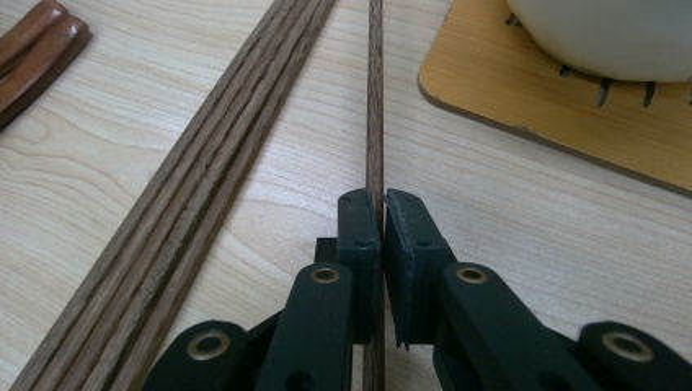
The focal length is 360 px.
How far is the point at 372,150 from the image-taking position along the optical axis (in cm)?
10.8

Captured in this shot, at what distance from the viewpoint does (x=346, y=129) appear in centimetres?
14.0

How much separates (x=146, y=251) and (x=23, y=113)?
9.4 centimetres

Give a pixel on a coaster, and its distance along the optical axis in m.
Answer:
(523, 105), 0.134 m

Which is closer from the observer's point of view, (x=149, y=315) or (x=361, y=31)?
(x=149, y=315)

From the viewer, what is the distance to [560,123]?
131mm

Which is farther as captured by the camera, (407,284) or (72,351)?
(72,351)

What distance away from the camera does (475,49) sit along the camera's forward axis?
0.474 ft

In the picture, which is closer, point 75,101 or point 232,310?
point 232,310

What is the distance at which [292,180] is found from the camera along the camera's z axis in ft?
0.440

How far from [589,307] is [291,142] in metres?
0.117

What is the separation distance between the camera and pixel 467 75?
141 millimetres

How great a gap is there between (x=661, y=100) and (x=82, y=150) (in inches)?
8.93

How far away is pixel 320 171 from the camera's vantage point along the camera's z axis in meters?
0.134

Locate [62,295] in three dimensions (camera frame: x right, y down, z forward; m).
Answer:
(-0.100, 0.036, 0.125)

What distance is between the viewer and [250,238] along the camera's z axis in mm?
127

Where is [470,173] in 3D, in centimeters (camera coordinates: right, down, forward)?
(4.6, -0.8, 13.0)

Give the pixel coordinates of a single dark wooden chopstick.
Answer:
(374, 98)

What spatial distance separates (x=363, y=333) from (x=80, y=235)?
0.117 metres
